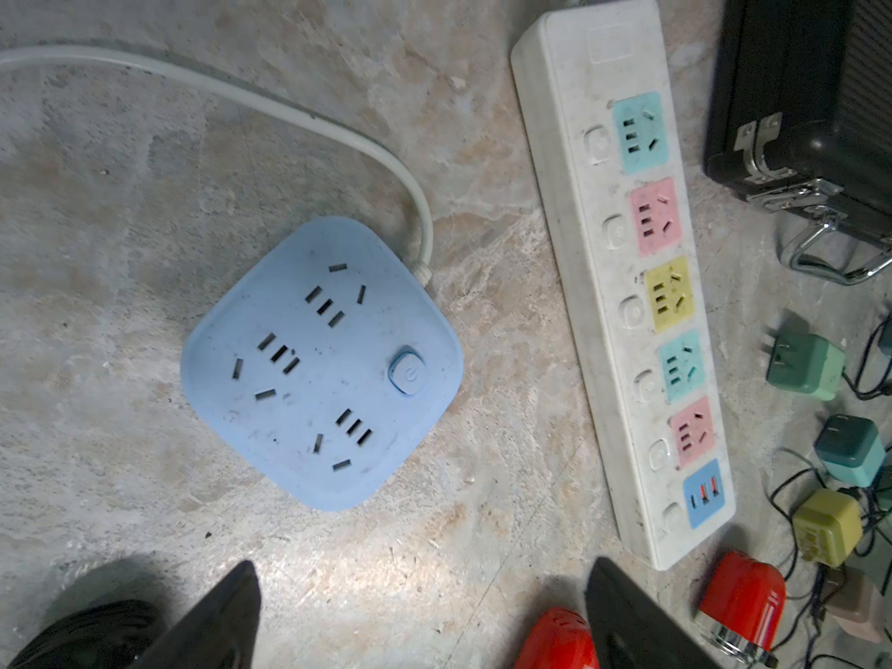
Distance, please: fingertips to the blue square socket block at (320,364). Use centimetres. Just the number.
8.8
